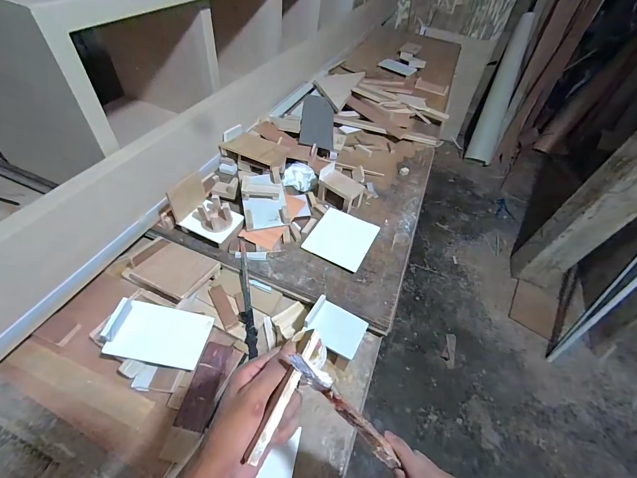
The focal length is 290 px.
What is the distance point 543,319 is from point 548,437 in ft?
1.92

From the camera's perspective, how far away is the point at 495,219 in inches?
90.49

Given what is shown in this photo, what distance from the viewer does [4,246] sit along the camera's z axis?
486 millimetres

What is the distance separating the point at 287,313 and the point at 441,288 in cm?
134.5

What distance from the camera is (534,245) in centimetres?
175.2

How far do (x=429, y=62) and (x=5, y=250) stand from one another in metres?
2.00

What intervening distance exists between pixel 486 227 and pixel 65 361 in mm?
2420

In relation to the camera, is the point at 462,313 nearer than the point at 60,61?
No

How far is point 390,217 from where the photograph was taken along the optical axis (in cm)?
88.7

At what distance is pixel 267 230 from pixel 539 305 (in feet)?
5.61

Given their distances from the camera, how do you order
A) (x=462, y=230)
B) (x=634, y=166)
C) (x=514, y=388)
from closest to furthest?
(x=634, y=166) < (x=514, y=388) < (x=462, y=230)

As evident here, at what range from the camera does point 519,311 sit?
1699 mm

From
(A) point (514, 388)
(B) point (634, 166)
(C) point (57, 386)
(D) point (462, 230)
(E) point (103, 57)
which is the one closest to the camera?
(C) point (57, 386)

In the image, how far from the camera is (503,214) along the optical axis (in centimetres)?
229.9

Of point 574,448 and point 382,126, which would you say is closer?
point 382,126

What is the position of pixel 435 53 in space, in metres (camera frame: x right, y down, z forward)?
(0.707, -1.125, 1.775)

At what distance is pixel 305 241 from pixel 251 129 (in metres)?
0.49

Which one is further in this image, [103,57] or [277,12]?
[277,12]

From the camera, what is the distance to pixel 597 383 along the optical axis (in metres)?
1.50

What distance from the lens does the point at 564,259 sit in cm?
163.9

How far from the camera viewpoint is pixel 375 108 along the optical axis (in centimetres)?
120.8

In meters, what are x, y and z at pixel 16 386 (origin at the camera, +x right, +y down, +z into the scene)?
(-0.561, 0.274, 0.543)

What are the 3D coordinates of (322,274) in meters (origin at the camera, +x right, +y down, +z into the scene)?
(0.010, 0.088, 0.722)
